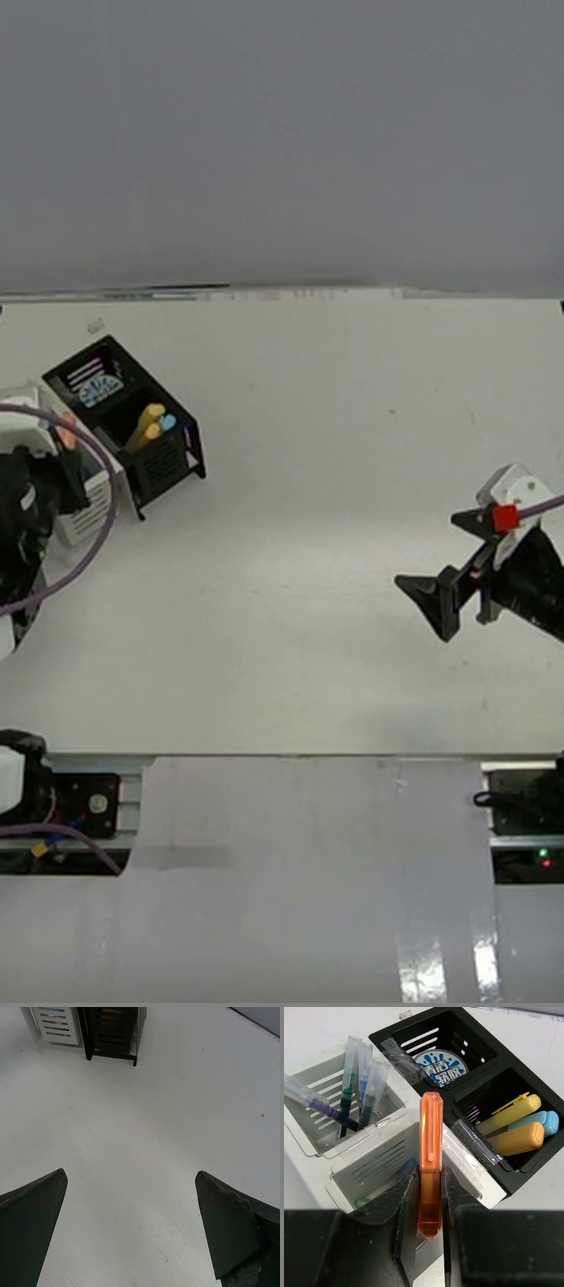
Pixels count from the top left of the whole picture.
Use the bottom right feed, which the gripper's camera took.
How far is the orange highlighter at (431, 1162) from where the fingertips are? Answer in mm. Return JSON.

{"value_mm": 18}

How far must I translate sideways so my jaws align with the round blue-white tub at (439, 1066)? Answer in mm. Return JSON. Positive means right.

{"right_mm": 4}

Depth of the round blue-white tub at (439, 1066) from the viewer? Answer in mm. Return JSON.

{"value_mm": 257}

